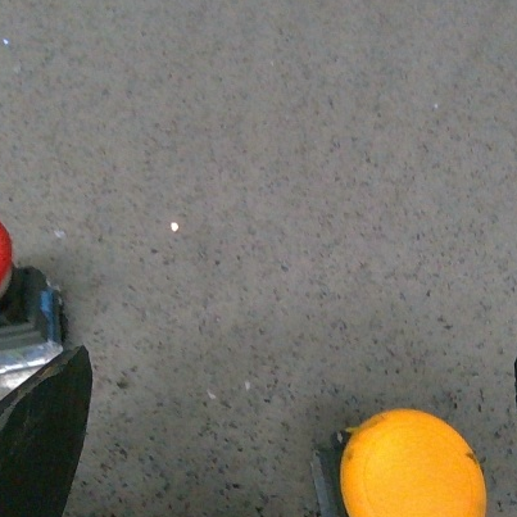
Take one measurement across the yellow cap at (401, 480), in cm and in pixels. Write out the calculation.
Actual span: about 3.4 cm
Endpoints: (340, 480), (484, 480)
Span in pixels = 484 - 340 = 144 px
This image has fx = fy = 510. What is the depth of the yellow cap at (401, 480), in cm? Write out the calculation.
Depth = focal length * actual span / span in pixels = 510 * 3.4 / 144 = 12.0 cm
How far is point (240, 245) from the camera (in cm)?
24.9
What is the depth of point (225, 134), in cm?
28.9
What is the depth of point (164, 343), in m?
0.221
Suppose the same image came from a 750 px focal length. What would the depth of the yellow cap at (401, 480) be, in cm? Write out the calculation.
Depth = focal length * actual span / span in pixels = 750 * 3.4 / 144 = 17.7 cm
